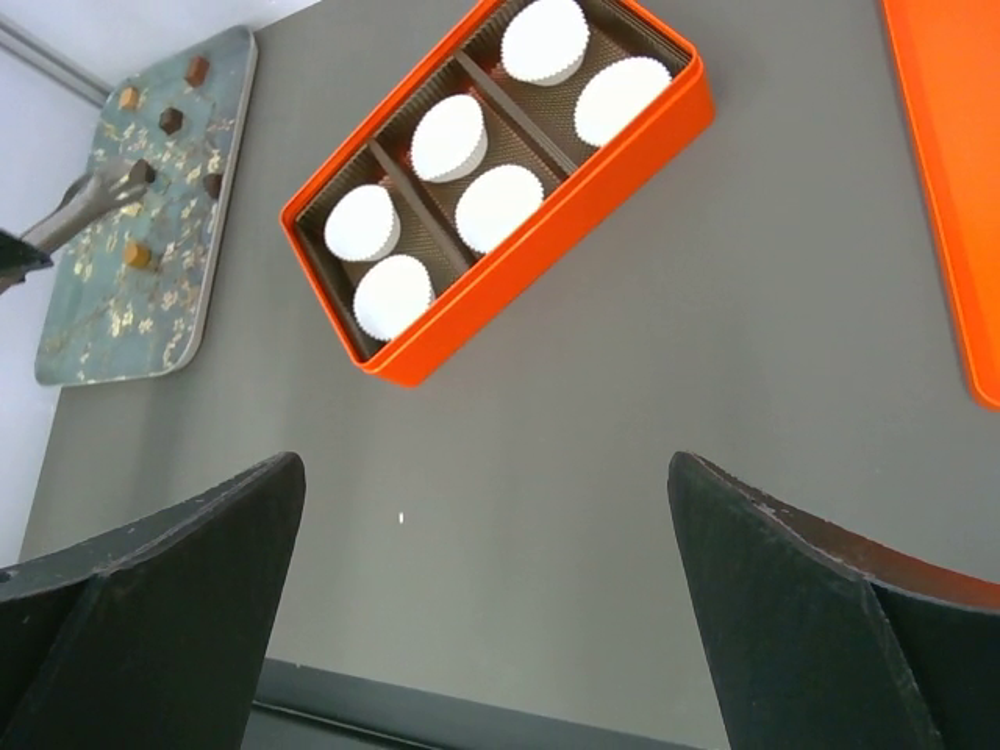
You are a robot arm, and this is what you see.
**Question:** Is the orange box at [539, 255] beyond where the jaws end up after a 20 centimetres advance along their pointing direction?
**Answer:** yes

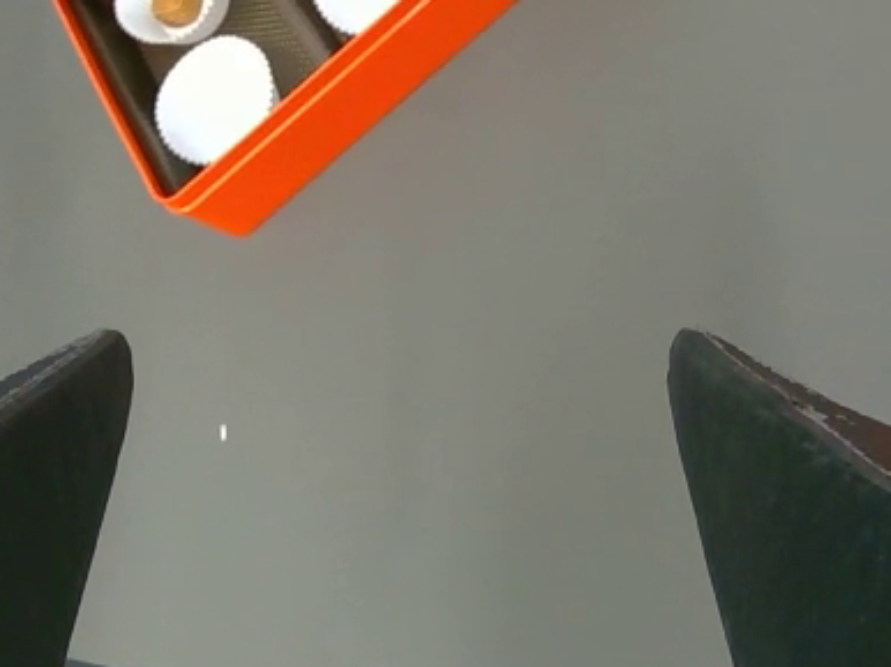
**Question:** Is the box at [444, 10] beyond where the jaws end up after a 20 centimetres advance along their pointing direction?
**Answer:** yes

